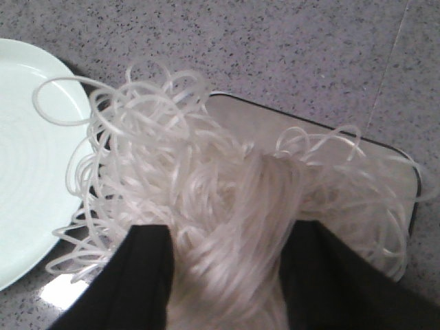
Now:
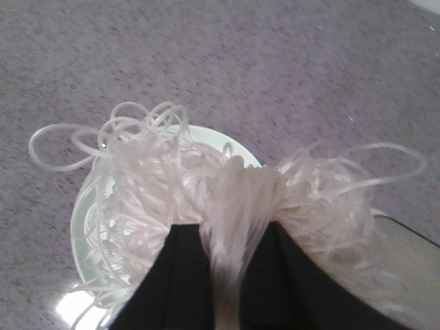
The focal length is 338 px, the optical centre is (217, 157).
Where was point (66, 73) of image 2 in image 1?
out of view
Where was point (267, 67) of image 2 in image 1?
out of view
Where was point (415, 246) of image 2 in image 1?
[263, 123]
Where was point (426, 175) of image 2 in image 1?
[293, 40]
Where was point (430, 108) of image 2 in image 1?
out of view
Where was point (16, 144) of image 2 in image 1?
out of view
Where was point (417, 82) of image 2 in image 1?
out of view
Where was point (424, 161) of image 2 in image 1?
[290, 24]
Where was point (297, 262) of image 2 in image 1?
on the gripper
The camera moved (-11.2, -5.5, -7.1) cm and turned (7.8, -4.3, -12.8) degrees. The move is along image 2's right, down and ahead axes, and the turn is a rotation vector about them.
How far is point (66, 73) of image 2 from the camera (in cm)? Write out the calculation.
Same point in image 1: out of view, so can't triangulate
Depth ≈ 40.6 cm
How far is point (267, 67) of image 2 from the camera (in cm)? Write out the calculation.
Same point in image 1: out of view, so can't triangulate
Depth ≈ 40.2 cm
